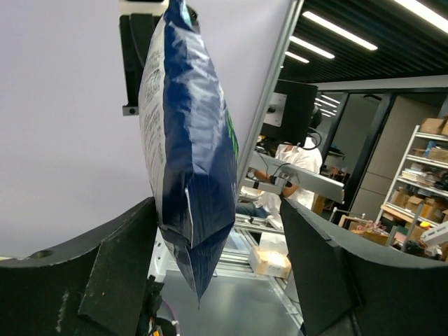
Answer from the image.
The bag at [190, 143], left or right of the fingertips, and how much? left: 11mm
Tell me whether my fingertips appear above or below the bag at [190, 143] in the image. below
